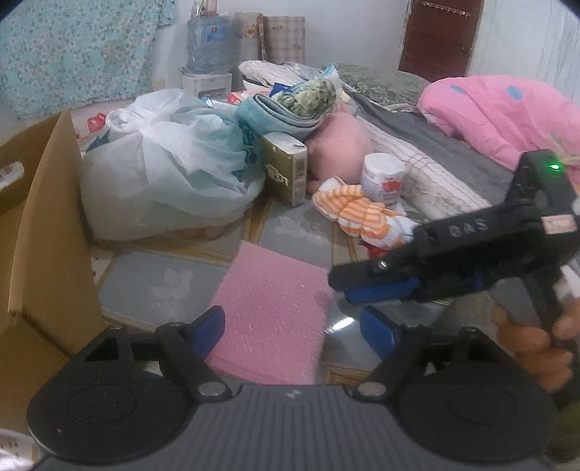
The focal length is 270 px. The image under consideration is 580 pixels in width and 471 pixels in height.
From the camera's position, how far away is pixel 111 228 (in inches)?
8.69

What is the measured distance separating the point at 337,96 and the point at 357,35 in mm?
2214

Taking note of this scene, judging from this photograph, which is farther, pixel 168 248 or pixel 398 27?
pixel 398 27

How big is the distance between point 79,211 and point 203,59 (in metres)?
1.546

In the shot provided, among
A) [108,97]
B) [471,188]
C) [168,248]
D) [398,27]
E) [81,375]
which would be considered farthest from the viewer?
[398,27]

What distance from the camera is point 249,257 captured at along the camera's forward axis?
9.33 inches

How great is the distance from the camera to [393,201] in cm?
29.4

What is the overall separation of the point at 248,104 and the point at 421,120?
1.595 ft

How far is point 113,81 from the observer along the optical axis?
3.806 ft

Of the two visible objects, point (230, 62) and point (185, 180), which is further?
point (230, 62)

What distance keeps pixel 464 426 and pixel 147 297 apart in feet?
0.750

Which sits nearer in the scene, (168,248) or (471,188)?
(168,248)

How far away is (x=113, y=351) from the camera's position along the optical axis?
0.252 ft

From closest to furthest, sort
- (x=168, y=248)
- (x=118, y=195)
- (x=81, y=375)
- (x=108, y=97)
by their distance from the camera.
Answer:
(x=81, y=375)
(x=118, y=195)
(x=168, y=248)
(x=108, y=97)

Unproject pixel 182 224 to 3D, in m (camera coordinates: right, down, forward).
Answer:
(-0.102, -0.024, 0.243)

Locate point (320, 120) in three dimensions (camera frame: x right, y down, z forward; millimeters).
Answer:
(33, -145, 281)

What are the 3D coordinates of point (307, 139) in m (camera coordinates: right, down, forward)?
(0.018, -0.128, 0.300)

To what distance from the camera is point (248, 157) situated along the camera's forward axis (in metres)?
0.268

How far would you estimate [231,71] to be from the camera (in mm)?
1421

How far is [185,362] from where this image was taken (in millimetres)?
73

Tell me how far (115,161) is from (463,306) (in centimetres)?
35.9

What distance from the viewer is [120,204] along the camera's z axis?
210 mm

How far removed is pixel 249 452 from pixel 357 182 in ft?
0.998
